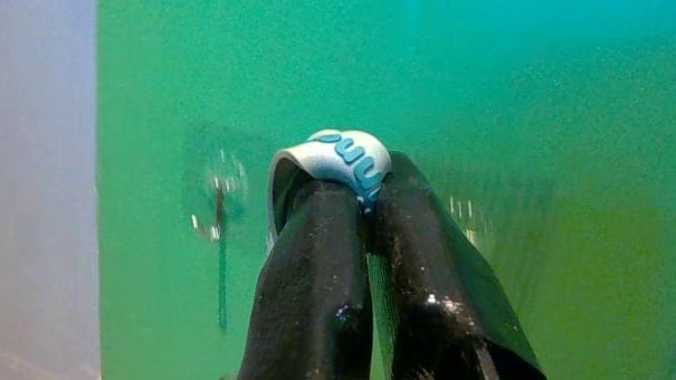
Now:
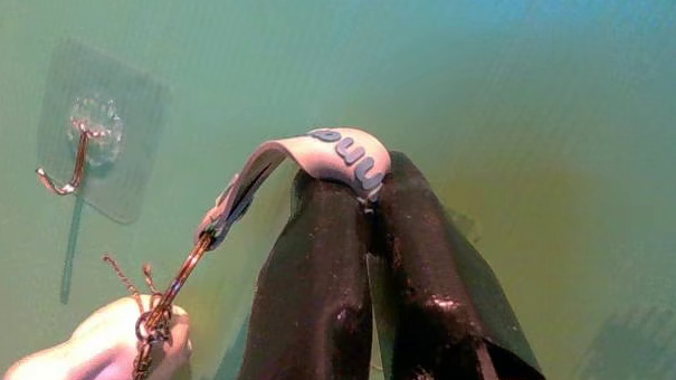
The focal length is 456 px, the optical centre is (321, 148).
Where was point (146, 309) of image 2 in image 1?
hidden
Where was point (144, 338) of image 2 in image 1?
hidden
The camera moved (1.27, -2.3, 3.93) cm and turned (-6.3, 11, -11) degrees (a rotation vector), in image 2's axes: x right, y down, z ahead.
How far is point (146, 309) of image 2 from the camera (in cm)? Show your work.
Match in image 1: hidden, so can't triangulate
Depth by eye ~ 13.1 cm
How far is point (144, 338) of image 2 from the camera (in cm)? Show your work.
Match in image 1: hidden, so can't triangulate
Depth by eye ~ 12.2 cm
